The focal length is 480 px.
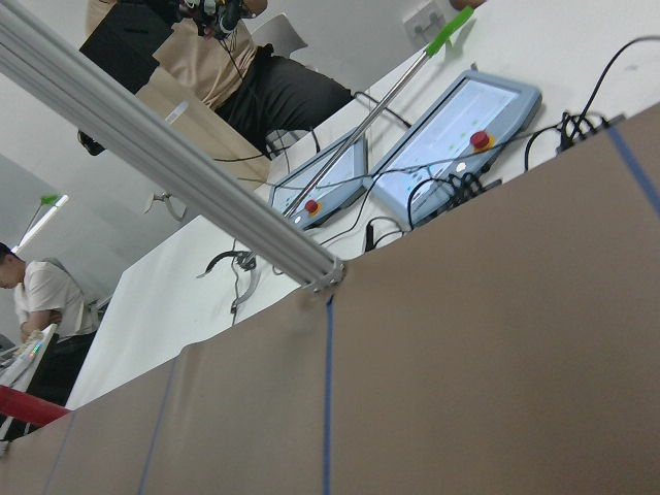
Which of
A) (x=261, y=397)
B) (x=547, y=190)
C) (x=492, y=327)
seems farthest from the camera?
(x=261, y=397)

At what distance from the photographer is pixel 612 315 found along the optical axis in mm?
405

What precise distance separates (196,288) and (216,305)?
0.158m

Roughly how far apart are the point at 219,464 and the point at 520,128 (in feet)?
2.156

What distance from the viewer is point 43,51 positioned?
44.9 cm

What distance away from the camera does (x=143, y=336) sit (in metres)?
1.340

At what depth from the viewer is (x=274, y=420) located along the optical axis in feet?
2.034

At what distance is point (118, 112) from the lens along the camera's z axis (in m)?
0.494

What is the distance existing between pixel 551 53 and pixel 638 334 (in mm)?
603

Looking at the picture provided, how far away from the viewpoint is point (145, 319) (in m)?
1.400

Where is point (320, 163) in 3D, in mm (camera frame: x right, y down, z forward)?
(-26, -192, 1111)

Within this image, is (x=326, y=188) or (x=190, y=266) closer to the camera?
(x=326, y=188)

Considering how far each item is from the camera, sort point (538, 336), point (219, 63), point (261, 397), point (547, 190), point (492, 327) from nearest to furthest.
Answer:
point (538, 336) → point (492, 327) → point (547, 190) → point (261, 397) → point (219, 63)

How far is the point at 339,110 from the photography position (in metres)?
1.273

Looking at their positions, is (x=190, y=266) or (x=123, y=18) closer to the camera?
(x=123, y=18)

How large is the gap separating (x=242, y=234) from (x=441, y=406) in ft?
1.049

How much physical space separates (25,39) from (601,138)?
0.585m

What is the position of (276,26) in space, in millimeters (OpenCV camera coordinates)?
(-190, -770, 1671)

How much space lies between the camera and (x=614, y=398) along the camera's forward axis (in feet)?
1.212

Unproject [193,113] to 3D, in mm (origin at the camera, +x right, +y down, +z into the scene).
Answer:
(-357, -342, 1237)

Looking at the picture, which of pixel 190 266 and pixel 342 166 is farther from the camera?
pixel 190 266

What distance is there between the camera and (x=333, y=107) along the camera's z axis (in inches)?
54.82

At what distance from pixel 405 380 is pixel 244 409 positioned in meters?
0.272
